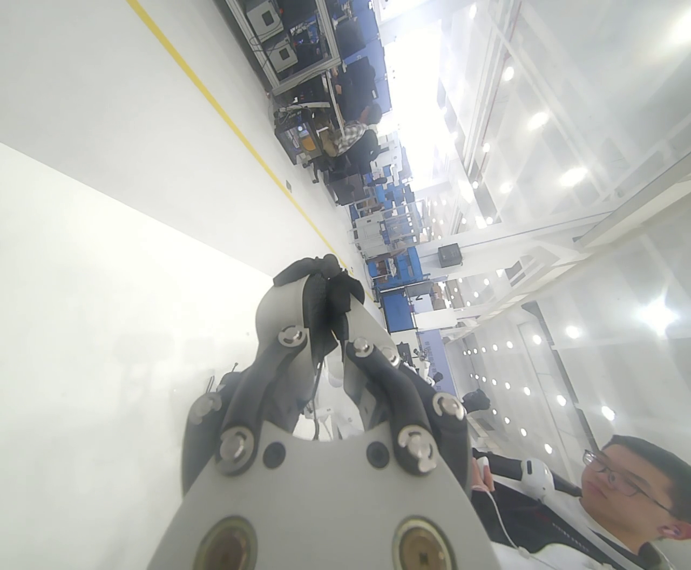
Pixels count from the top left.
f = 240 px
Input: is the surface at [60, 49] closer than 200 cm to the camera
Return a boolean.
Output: true
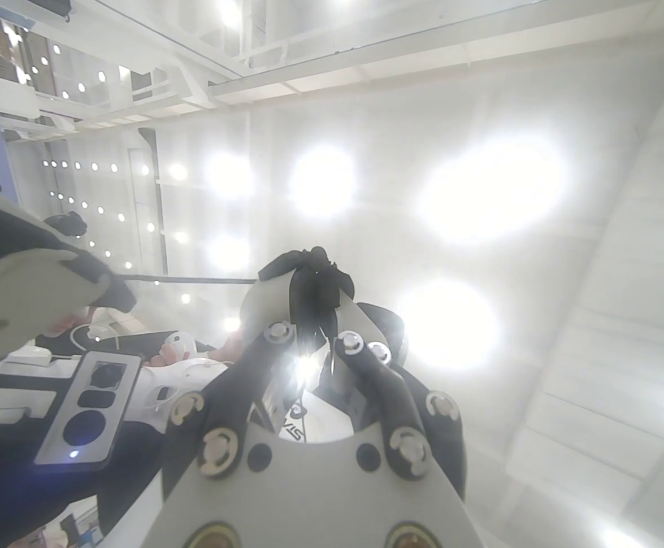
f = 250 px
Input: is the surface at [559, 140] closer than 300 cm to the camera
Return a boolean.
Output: false
